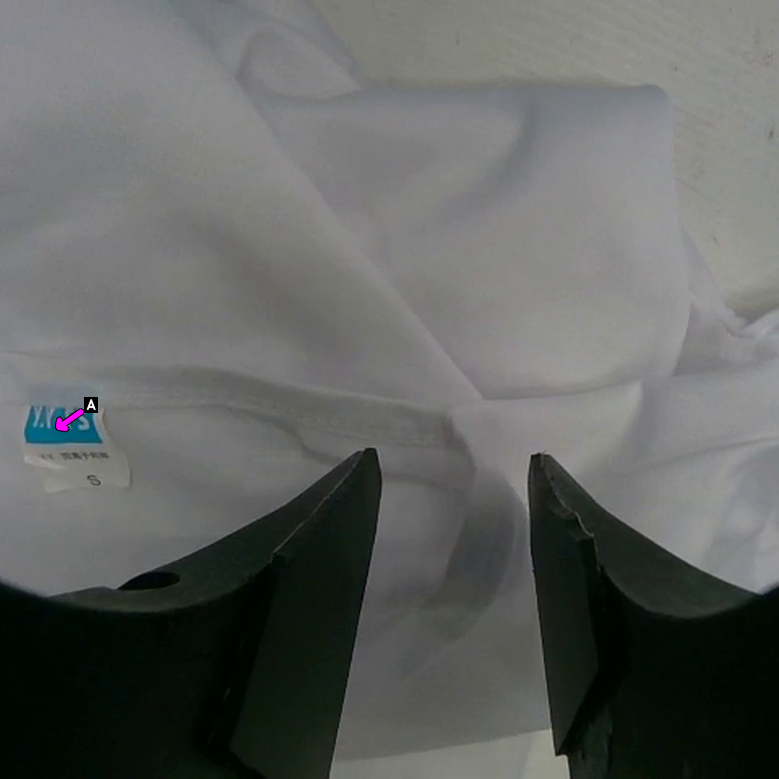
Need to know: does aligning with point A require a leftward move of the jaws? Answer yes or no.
yes

